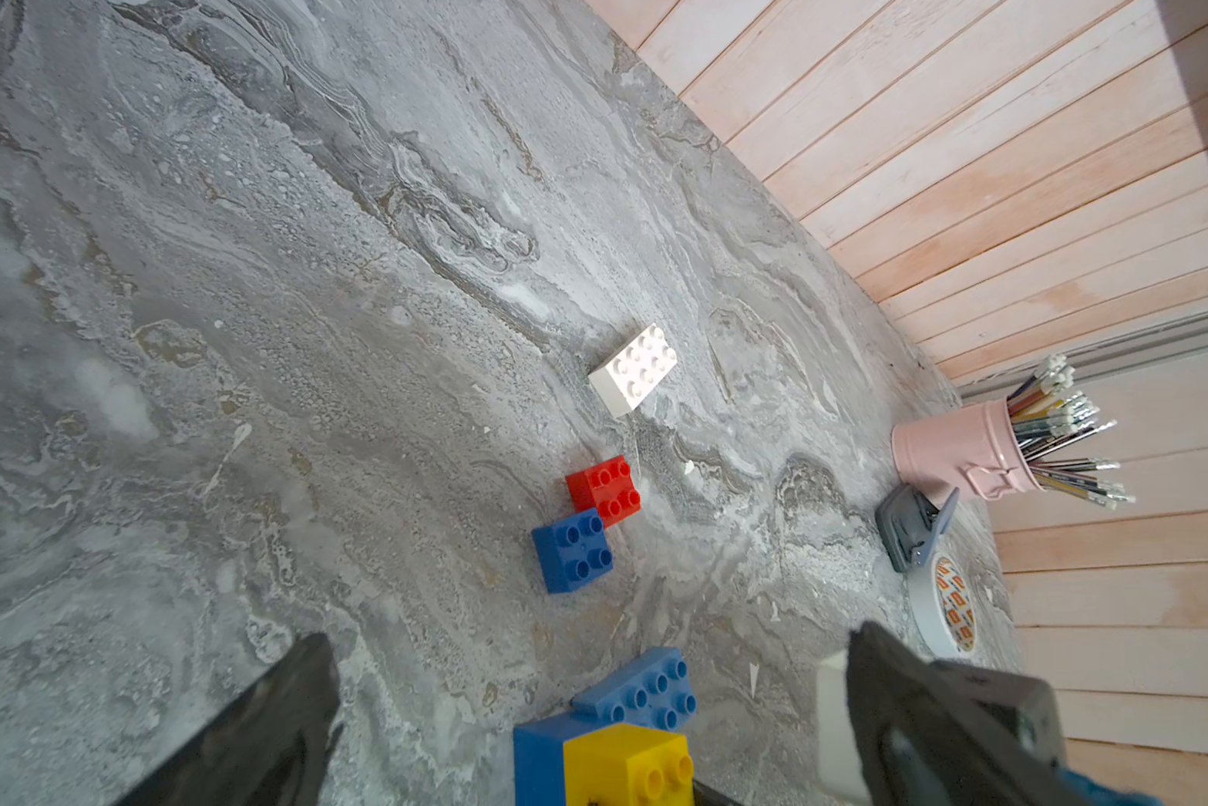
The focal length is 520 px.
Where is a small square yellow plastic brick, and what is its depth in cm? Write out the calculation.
Pixel: (629, 765)
Endpoints: (564, 765), (692, 765)
Size in the image = 692 - 564 = 128 px
Physical size ≈ 4.9 cm
Depth = focal length · physical size / size in the image = 520 · 4.9 / 128 = 19.9 cm
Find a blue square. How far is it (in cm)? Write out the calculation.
Pixel: (572, 547)
Endpoints: (540, 563), (606, 541)
Size in the image = √((606 - 540)² + (563 - 541)²) = 70 px
Physical size ≈ 3.5 cm
Depth = focal length · physical size / size in the image = 520 · 3.5 / 70 = 26.0 cm
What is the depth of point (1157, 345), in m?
0.679
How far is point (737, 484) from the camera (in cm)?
38.8
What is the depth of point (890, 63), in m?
0.494
